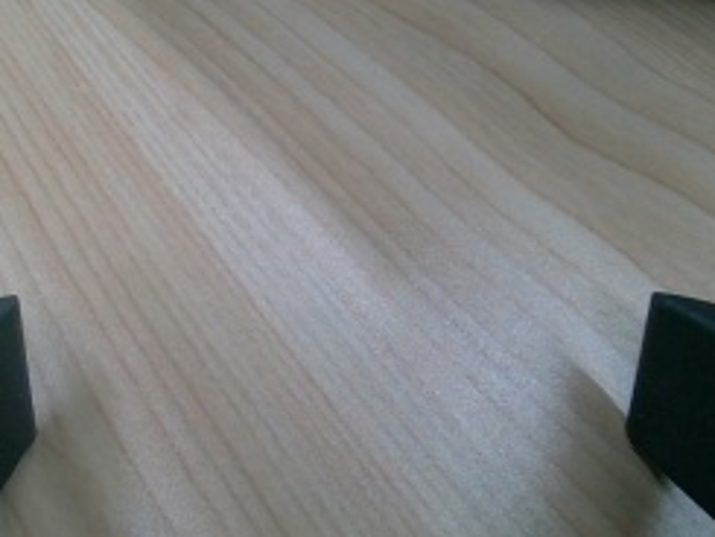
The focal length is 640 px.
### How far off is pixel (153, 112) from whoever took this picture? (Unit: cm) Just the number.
12.6

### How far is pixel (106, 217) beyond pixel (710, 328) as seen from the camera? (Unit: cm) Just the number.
3.2

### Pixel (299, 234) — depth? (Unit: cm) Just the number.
11.7

